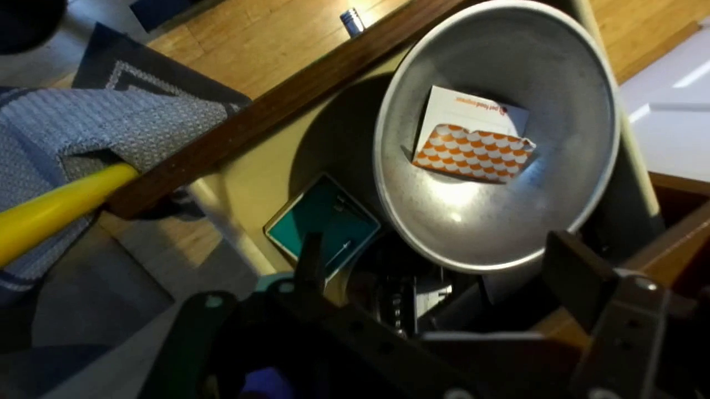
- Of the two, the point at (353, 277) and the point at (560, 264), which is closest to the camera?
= point at (560, 264)
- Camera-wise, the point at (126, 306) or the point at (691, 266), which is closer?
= point at (691, 266)
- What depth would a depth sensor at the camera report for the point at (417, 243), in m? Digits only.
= 0.267
